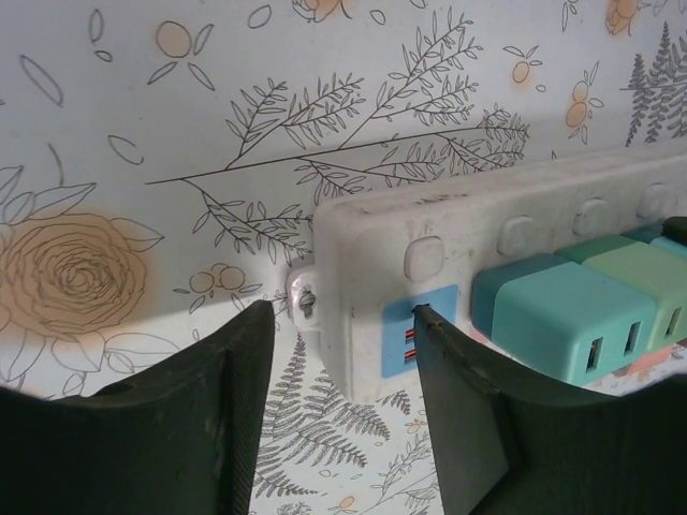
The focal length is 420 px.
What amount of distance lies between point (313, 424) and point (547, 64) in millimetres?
191

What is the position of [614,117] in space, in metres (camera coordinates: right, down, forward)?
(0.136, -0.069, 0.205)

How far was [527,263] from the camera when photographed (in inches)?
6.47

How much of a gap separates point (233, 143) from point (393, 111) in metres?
0.060

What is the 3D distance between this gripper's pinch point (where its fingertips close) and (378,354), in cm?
2.3

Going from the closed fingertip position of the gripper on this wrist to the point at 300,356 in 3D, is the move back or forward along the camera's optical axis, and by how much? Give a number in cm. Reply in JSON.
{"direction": "forward", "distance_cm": 3.1}

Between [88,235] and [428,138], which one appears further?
[428,138]

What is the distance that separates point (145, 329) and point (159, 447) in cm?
9.5

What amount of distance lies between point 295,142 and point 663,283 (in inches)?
5.44

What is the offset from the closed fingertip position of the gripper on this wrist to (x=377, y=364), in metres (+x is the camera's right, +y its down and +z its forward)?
(0.013, 0.021, 0.009)

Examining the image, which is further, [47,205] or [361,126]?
[361,126]

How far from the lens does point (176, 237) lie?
138 millimetres

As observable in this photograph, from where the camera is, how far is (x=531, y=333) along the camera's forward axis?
0.461 feet

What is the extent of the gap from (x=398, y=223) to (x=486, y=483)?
0.082m

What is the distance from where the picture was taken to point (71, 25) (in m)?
0.106

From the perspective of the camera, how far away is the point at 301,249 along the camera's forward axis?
160mm

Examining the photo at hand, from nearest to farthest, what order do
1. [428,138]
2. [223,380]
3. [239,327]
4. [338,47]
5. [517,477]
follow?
[517,477] < [223,380] < [239,327] < [338,47] < [428,138]

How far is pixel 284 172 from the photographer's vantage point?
0.145 m

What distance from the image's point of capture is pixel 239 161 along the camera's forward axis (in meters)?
0.137

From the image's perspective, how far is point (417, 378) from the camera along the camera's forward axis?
0.171 meters

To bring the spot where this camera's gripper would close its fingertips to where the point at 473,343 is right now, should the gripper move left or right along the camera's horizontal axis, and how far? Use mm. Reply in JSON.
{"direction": "right", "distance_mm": 32}

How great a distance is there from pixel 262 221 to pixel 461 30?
0.100 m

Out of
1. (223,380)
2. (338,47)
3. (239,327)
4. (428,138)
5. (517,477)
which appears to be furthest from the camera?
(428,138)

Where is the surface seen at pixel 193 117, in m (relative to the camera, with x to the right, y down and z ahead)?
(-0.044, -0.043, 0.127)

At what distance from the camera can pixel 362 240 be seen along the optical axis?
0.441 feet

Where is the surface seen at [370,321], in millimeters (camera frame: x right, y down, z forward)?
(11, 22, 148)

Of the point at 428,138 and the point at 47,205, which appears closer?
the point at 47,205
